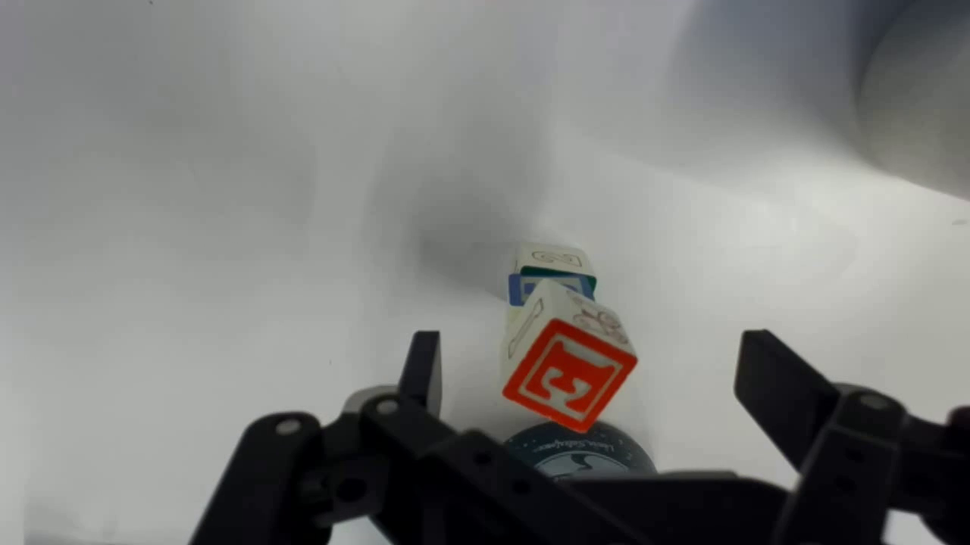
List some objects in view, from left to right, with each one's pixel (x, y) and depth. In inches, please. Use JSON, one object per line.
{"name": "red letter toy block", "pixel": [566, 354], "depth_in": 6.3}
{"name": "blue and green toy block", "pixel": [570, 267], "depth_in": 8.7}
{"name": "white cylindrical object", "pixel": [915, 98], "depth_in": 7.3}

